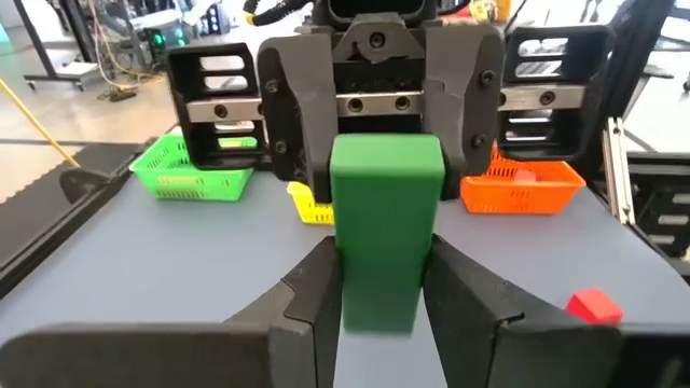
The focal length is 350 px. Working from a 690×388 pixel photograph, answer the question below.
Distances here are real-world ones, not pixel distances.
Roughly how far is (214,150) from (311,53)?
7.7 centimetres

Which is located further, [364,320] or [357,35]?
[357,35]

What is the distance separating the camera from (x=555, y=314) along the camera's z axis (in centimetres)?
6.1

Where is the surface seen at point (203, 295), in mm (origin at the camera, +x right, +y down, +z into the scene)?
(-150, 102, 361)

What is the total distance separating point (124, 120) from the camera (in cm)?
306.7

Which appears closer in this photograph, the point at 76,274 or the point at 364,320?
the point at 364,320

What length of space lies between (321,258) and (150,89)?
442.3 centimetres

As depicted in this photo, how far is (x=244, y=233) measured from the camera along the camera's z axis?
444mm

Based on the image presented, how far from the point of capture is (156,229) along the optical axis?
17.70 inches

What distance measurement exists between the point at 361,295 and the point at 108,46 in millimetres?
5097

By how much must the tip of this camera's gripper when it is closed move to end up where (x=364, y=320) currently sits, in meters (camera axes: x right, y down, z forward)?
(-0.005, 0.021, 0.003)

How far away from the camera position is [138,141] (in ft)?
8.80

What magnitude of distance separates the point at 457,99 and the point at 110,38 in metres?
5.19

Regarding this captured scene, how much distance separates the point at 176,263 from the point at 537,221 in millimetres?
457

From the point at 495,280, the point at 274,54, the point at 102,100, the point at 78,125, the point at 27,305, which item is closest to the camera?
the point at 495,280

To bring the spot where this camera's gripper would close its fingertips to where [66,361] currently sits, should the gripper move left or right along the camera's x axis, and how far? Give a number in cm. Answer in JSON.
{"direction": "left", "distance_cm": 3.9}

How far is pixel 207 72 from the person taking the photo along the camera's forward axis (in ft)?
0.54

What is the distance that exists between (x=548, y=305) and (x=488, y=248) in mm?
383

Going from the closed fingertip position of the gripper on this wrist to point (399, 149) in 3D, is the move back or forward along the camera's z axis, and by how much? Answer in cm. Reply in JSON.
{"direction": "back", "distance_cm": 2.5}

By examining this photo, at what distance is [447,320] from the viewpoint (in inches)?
3.21

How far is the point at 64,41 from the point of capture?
4.13 m

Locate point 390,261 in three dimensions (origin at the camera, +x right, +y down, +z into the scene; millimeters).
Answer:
(12, 18, 97)

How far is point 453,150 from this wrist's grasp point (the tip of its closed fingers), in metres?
0.04

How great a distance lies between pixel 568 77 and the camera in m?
0.15

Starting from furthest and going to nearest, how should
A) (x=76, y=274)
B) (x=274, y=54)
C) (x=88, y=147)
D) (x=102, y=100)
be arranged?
1. (x=102, y=100)
2. (x=88, y=147)
3. (x=76, y=274)
4. (x=274, y=54)

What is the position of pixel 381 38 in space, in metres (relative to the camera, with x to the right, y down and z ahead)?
(0.014, -0.068, 0.148)

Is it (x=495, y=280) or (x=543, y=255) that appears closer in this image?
(x=495, y=280)
